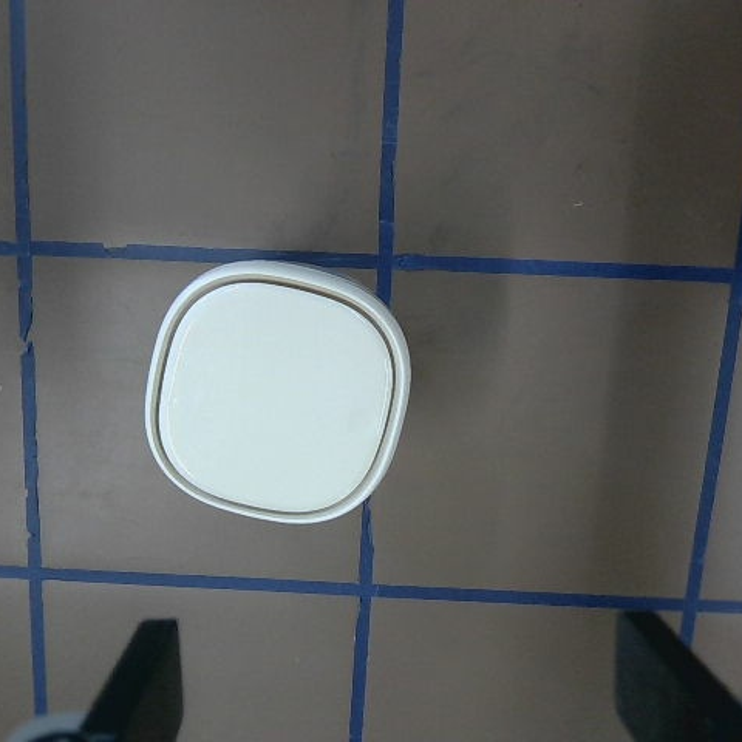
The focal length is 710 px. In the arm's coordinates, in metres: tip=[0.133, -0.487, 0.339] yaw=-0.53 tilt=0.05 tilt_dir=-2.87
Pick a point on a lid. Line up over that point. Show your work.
Lid: at (280, 374)
Where the gripper would land: (379, 434)
Offset right in the image ≈ -0.049 m
Offset up in the image ≈ 0.032 m
Image right, in the arm's axes = (cos(yaw), sin(yaw)) = (cos(-0.53), sin(-0.53)) = (0.863, -0.506)
Image up, in the arm's axes = (-sin(yaw), cos(yaw)) = (0.506, 0.863)
Move = offset right × image right + offset up × image up = -0.049 × (0.863, -0.506) + 0.032 × (0.506, 0.863) = (-0.026, 0.052) m
Goal = tip + move = (0.133, -0.487) + (-0.026, 0.052) = (0.107, -0.435) m
Distance to move = √((-0.026)² + 0.052²) = 0.058 m
Lined up before the move (within 0.02 m)? 0.058 ≥ 0.02, so no
